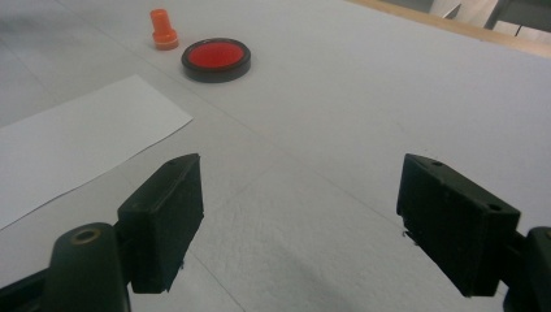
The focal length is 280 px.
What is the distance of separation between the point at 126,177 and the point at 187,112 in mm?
75

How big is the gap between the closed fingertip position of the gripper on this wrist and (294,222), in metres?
0.06

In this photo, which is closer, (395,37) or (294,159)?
(294,159)

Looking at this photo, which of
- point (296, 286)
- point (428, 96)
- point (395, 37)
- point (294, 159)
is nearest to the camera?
point (296, 286)

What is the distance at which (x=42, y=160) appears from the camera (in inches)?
7.80

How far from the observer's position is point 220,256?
15.1 centimetres

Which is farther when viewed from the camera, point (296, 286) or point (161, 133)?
point (161, 133)

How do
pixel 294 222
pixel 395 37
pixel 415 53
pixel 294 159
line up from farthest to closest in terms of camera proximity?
pixel 395 37
pixel 415 53
pixel 294 159
pixel 294 222

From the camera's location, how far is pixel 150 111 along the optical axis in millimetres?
237

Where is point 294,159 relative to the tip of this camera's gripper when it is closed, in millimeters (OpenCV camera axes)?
(5, -6, 88)

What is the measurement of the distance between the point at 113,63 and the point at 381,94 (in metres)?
0.27

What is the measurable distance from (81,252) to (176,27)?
13.94 inches

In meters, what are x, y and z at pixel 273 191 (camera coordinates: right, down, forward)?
(-0.001, 0.022, 0.181)

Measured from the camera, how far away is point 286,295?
13.8 centimetres

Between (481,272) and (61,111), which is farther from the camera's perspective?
(61,111)

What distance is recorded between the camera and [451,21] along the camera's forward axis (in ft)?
1.40

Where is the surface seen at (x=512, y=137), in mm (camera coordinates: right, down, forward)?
(184, -15, 216)

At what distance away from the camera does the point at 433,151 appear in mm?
205

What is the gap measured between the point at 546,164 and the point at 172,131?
0.892 feet

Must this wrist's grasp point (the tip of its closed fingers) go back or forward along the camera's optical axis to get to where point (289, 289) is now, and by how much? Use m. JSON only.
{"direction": "forward", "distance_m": 0.027}

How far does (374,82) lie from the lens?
268 mm

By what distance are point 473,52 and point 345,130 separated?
0.21 metres

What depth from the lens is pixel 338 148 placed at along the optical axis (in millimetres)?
207

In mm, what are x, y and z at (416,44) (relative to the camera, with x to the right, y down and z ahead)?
(165, -130, 325)

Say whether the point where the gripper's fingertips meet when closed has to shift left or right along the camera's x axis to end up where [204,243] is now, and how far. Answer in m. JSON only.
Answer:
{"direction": "left", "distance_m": 0.048}

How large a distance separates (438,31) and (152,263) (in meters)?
0.41

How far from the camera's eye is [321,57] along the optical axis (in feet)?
0.98
